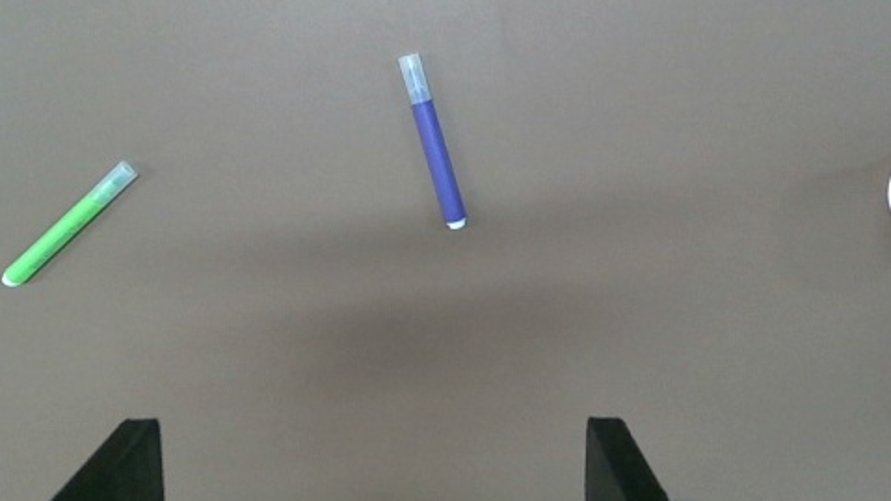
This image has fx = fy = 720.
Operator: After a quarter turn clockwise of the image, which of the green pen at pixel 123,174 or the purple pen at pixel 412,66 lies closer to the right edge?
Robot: the purple pen
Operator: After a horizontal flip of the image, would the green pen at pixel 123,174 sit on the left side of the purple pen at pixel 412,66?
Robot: no
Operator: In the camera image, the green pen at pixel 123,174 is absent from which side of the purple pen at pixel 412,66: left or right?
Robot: right
